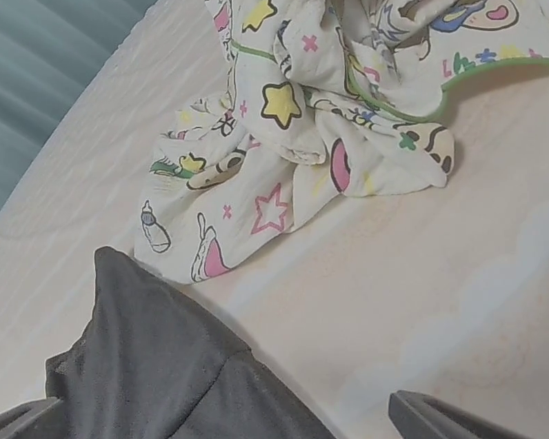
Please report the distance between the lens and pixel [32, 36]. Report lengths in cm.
Maybe 106.6 centimetres.

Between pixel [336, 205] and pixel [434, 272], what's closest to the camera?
I'd say pixel [434, 272].

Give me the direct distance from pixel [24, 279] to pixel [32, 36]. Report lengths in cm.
Roughly 111.2 centimetres in a straight line.

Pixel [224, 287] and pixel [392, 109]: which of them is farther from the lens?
The more distant is pixel [224, 287].

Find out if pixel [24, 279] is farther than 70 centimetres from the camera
No.

